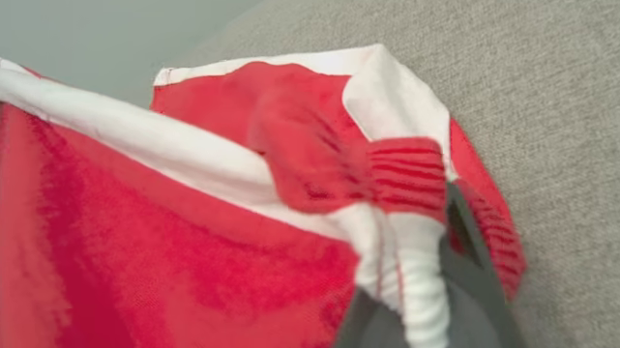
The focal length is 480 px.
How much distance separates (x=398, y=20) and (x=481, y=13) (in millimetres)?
44

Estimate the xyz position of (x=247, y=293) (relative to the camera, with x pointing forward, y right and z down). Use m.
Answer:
(0.148, -0.018, 0.035)

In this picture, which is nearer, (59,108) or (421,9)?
(421,9)

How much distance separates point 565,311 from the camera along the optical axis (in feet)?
0.319

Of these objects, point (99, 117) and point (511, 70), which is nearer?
point (511, 70)

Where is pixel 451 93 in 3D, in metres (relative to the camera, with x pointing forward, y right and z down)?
(0.156, 0.048, -0.028)

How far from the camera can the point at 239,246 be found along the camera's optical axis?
0.157 m

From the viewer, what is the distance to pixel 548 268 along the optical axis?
10.4 centimetres

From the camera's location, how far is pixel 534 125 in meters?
0.127

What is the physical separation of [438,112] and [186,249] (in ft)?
0.313

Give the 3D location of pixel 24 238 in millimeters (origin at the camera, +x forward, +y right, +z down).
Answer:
(198, -103, 23)

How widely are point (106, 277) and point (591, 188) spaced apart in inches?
6.33

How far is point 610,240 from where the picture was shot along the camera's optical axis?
97 mm

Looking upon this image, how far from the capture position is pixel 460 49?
0.165 metres

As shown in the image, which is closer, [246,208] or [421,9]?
[246,208]

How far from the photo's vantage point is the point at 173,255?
17.4 centimetres

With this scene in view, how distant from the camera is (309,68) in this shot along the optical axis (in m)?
0.204

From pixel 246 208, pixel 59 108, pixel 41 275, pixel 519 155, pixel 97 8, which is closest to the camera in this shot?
pixel 519 155

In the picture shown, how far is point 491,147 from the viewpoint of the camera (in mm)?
133

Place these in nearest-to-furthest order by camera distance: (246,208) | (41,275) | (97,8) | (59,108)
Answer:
1. (246,208)
2. (41,275)
3. (59,108)
4. (97,8)

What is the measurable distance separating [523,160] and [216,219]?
0.325 feet

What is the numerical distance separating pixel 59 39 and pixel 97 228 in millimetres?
776

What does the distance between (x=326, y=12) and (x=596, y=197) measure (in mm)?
197
